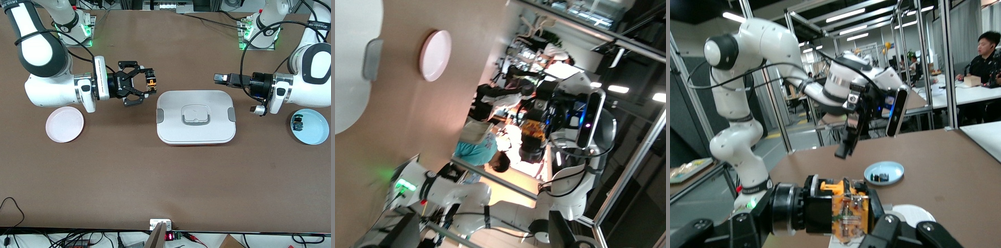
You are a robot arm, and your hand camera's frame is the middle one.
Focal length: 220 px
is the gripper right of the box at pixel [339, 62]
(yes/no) Yes
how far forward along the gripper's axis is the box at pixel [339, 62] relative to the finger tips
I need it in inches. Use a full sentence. Counting only the direction the gripper points, the box at pixel [339, 62] is ahead of the jaw tips by 5.1 in.
